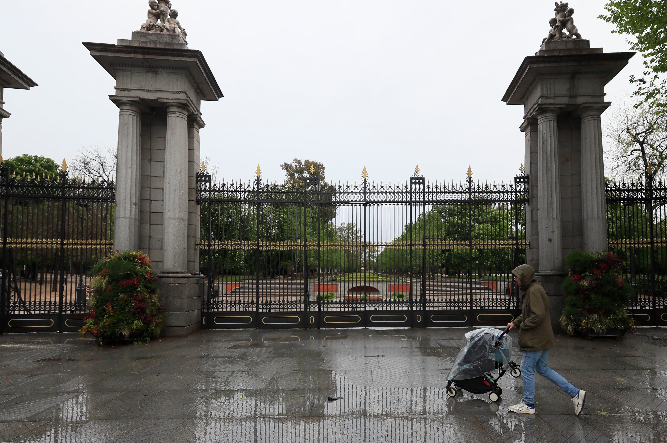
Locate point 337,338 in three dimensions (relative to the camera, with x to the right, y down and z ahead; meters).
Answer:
(0.09, 3.01, 10.23)

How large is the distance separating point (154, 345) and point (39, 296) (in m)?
4.35

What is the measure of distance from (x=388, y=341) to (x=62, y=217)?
31.8 ft

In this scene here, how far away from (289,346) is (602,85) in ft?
36.2

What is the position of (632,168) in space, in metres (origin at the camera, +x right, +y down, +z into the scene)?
(16.23, -2.90, 21.66)

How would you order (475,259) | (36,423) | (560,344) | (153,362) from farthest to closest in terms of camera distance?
(475,259) > (560,344) > (153,362) > (36,423)

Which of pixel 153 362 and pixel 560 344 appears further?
pixel 560 344

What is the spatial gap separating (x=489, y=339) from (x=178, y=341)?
7.46 meters

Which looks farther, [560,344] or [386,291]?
[386,291]

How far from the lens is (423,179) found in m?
12.1

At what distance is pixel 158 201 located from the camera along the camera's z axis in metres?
11.4

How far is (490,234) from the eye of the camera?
15852mm

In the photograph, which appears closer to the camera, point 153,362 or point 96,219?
point 153,362

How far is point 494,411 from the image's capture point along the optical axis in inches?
205

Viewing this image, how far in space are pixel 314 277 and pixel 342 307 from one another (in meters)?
1.29

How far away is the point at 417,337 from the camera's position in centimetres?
1023

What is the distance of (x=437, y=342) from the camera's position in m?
9.56

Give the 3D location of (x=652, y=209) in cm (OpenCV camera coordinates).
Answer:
(952, -35, 1188)

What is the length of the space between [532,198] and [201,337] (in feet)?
33.7

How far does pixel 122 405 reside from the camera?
5.47m

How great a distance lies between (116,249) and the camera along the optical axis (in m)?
10.5

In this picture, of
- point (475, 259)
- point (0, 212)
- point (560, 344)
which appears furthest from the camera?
point (475, 259)

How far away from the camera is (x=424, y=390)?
6.00 m
